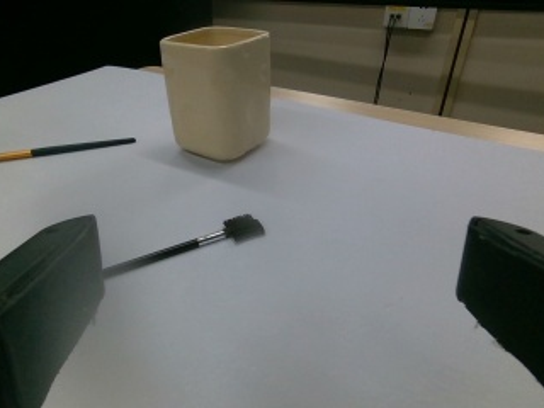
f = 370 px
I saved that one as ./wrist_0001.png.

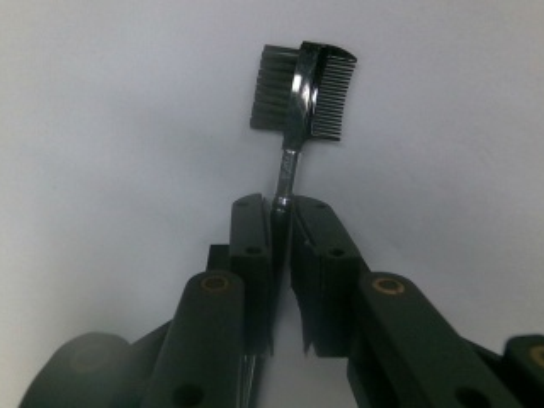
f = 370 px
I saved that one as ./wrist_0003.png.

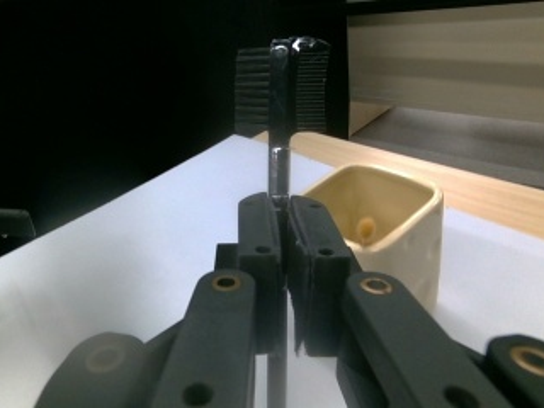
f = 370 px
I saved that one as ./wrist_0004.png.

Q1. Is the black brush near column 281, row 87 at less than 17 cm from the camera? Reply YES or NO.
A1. YES

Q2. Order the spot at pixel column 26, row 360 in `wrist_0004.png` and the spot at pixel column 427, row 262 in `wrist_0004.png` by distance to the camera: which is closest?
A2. spot at pixel column 427, row 262 in `wrist_0004.png`

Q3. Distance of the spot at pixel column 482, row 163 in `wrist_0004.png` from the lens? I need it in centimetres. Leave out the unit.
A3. 156.6

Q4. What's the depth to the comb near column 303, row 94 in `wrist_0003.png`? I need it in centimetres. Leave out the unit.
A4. 8.9

